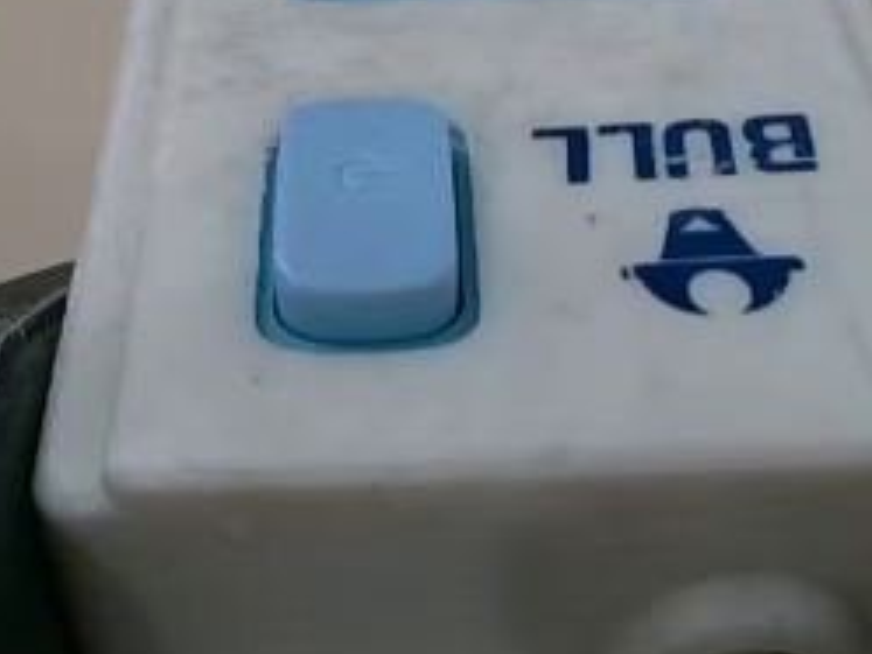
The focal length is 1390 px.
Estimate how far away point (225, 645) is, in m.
0.076
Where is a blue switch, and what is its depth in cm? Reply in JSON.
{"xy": [362, 229], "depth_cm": 7.7}
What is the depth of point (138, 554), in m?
0.071
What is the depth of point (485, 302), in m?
0.077
